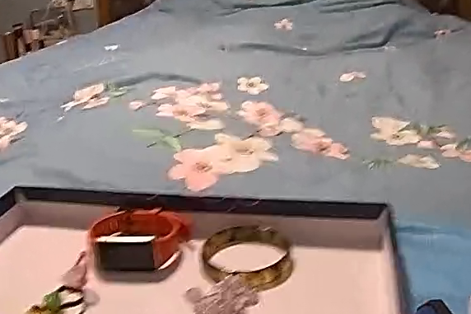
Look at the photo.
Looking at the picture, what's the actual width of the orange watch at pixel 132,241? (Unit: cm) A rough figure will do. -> 6 centimeters
